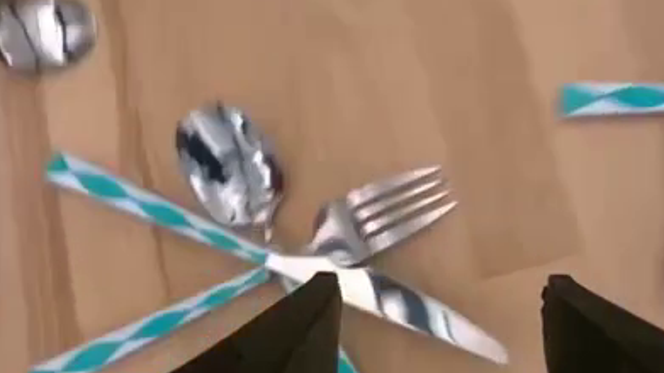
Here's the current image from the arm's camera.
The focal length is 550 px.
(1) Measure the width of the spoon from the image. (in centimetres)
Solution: Around 4.1 cm across.
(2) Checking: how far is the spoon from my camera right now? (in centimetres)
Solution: Somewhere near 24.5 cm.
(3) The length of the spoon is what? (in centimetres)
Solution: 6.6 cm or so.
